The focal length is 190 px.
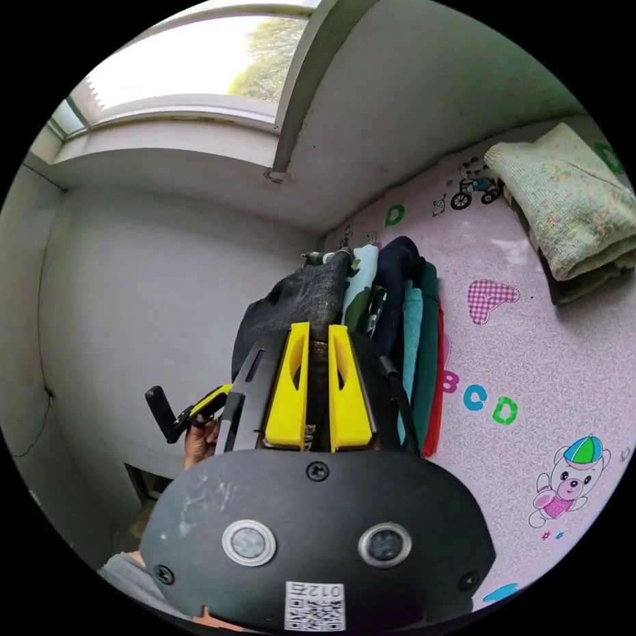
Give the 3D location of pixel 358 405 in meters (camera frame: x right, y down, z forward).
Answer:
(0.016, 0.034, 0.068)

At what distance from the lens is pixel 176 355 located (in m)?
0.78

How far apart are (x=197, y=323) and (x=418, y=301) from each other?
3.010ft

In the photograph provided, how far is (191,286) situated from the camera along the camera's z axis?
0.78 m

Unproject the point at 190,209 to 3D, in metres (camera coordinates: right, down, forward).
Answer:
(-0.629, -0.538, 0.729)

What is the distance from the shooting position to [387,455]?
45 millimetres

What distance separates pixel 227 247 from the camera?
2.677 ft

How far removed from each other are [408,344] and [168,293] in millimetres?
992

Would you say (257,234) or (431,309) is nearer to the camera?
(431,309)

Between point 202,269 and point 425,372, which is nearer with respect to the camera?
point 425,372

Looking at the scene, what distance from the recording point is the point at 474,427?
0.16 meters

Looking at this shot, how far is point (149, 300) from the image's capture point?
710mm

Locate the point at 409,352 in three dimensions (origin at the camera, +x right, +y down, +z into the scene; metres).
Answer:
(0.099, 0.037, 0.190)

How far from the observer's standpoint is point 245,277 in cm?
86.0

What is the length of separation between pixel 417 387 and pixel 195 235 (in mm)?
1021

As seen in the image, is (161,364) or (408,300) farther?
(161,364)

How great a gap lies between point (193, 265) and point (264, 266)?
34.9 cm

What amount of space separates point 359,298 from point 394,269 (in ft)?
0.24

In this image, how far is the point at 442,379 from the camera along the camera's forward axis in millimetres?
223

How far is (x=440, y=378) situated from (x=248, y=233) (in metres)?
0.94

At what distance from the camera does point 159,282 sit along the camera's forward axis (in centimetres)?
72.1
